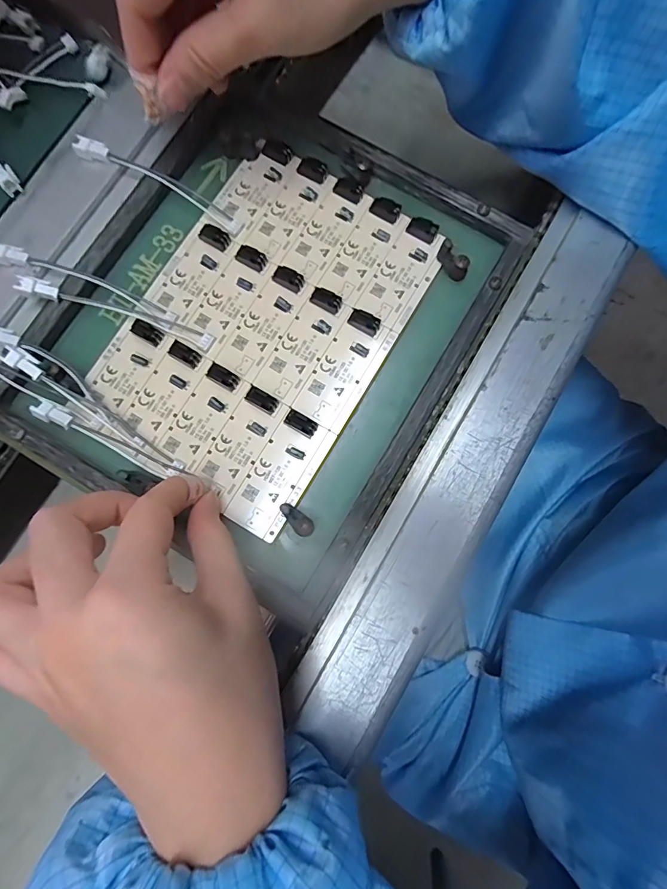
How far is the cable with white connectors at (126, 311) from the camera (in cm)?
23.2
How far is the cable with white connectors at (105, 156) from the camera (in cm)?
24.5
